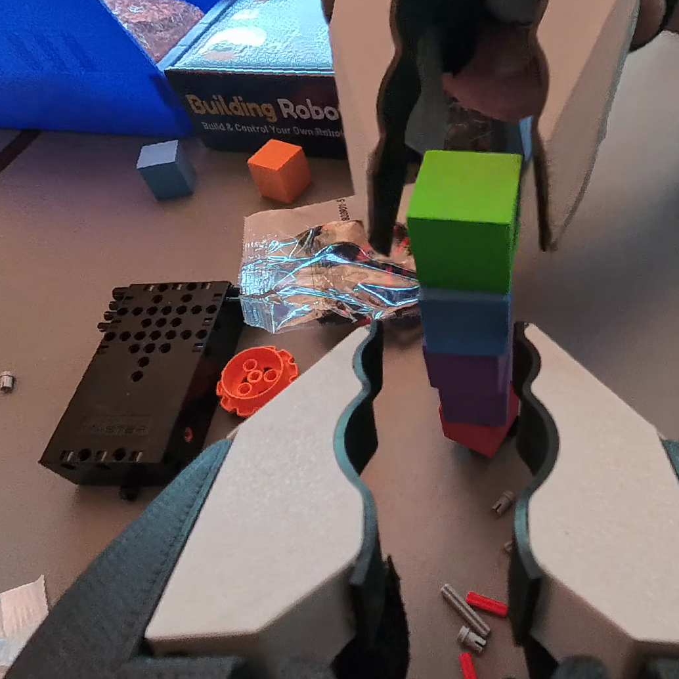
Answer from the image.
the point at (347, 624) range from camera: 0.070 metres.
nearest pick (the point at (58, 194), the point at (140, 610)): The point at (140, 610).
farther from camera (the point at (375, 185) vs the point at (306, 589)): The point at (375, 185).
the point at (111, 142) z-depth: 0.468 metres.
the point at (589, 641) depth (from camera): 0.057 metres.
the point at (58, 194) / the point at (306, 589) distance: 0.434 metres.
